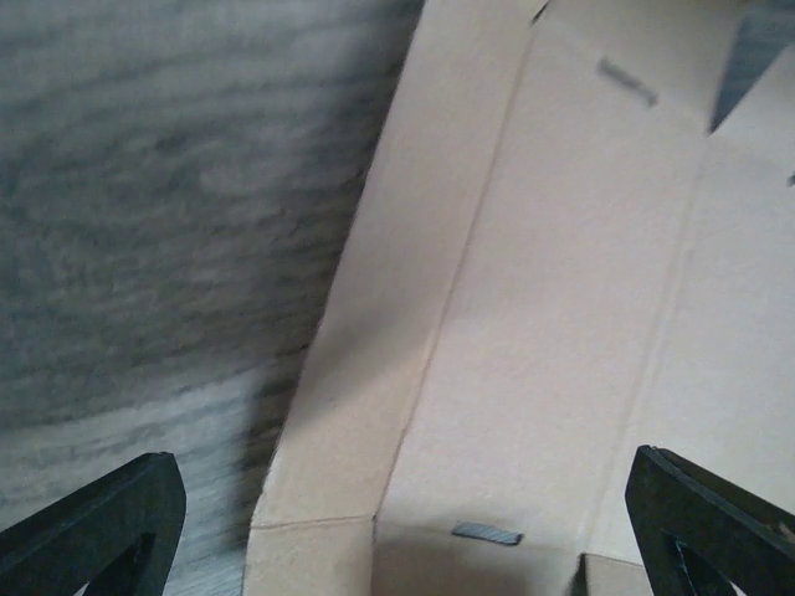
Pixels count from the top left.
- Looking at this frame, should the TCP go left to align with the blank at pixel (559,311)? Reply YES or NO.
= NO
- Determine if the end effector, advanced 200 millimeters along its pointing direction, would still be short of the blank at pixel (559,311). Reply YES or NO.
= NO
